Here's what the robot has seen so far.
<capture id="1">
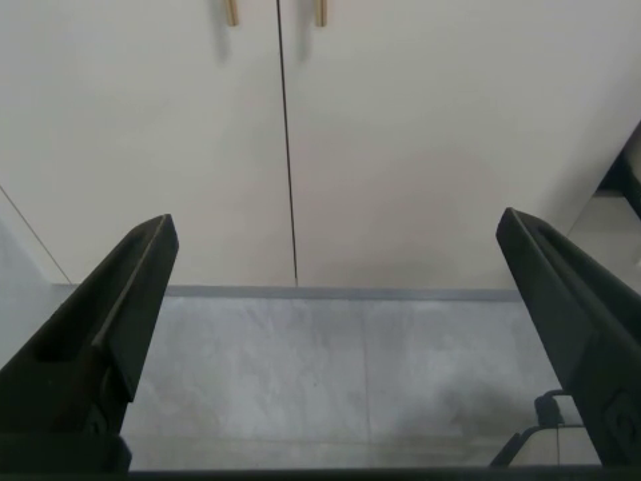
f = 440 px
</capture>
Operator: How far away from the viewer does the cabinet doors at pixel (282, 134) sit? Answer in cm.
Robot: 50.5
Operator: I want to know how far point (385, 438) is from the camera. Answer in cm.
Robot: 66.7
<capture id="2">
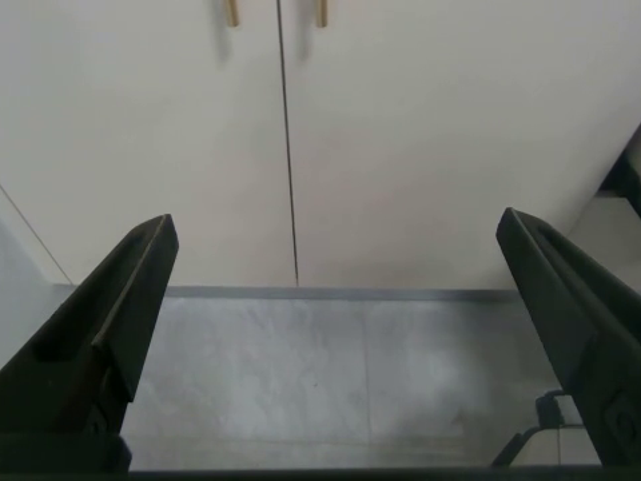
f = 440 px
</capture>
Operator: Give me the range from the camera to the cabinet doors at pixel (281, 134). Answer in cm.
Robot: 50.4
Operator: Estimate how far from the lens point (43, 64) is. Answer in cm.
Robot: 43.4
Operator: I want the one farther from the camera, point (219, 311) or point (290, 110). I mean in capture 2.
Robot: point (219, 311)
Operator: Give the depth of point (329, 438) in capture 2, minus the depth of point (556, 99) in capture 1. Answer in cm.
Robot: 18.5
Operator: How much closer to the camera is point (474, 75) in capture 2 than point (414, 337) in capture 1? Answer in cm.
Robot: 32.5
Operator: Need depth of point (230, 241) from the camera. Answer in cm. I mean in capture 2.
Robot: 63.8
